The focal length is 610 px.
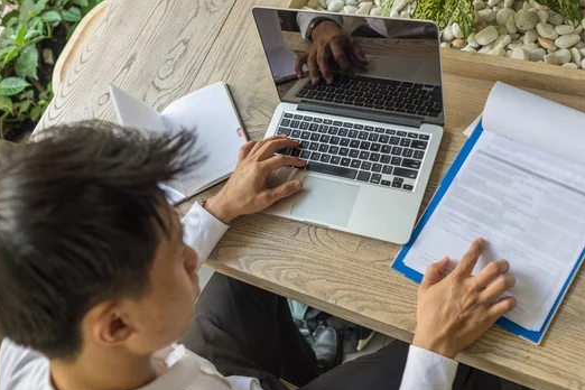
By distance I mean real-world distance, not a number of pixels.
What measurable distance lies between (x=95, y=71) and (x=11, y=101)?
0.70 meters

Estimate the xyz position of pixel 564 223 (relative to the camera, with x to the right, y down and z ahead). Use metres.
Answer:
(0.35, 0.04, 0.79)

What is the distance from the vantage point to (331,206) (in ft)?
2.93

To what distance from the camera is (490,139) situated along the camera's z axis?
2.87ft

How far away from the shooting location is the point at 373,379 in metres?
0.95

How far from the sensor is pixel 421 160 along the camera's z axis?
2.89ft

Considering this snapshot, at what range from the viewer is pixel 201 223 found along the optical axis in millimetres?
911

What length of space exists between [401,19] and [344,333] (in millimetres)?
749

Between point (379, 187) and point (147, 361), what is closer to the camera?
point (147, 361)

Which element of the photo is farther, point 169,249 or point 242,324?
point 242,324

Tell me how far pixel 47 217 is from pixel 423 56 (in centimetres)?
52

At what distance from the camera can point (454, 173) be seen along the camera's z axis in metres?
0.87

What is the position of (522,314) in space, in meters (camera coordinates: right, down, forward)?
(0.28, 0.15, 0.75)

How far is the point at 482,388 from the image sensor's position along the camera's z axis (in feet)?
3.31

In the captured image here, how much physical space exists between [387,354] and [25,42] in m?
1.23

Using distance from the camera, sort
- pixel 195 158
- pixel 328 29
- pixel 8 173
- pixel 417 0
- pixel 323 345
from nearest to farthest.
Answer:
pixel 8 173 < pixel 195 158 < pixel 328 29 < pixel 417 0 < pixel 323 345

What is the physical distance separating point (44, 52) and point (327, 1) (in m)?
1.10

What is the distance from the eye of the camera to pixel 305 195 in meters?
0.92

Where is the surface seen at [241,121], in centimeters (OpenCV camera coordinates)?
(-9, -12, 103)

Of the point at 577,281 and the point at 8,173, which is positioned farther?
the point at 577,281

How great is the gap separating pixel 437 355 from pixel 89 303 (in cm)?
43

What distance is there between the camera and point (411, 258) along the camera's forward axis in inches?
32.6

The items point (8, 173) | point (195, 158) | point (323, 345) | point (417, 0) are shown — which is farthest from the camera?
point (323, 345)
